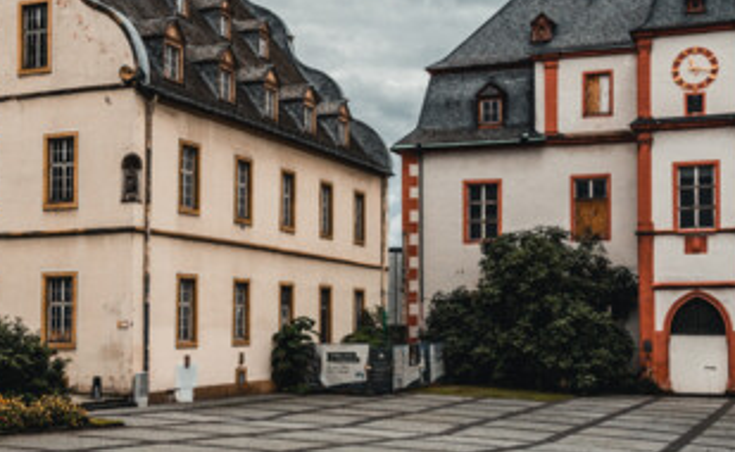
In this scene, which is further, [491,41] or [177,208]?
[491,41]

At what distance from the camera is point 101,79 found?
30.9 metres

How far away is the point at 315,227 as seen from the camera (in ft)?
137

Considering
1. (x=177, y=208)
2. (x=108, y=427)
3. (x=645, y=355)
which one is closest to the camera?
(x=108, y=427)

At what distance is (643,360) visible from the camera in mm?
38570

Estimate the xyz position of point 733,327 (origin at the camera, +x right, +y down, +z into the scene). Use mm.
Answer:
(10667, 2920, 37434)

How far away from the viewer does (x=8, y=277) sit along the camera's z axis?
3178 cm

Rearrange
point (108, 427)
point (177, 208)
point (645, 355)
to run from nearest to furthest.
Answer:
point (108, 427) → point (177, 208) → point (645, 355)

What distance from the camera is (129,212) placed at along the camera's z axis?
30524mm

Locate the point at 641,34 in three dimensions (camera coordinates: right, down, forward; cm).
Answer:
(850, -596, 3916)

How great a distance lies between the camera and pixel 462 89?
43513 mm

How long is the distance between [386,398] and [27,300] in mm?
10151

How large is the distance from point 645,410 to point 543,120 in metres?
12.0

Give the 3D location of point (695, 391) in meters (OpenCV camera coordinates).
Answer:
(9.73, 4.88, 38.22)

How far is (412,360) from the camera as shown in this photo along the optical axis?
38066 mm

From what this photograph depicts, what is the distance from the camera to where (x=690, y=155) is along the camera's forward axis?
1512 inches

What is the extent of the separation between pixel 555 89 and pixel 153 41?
1481cm

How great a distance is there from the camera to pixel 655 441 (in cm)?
2483

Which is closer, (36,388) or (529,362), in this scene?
(36,388)

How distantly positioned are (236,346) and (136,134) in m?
7.96

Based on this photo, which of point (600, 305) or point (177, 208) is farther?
point (600, 305)

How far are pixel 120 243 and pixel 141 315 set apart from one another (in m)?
1.81

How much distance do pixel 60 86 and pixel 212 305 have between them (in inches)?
290
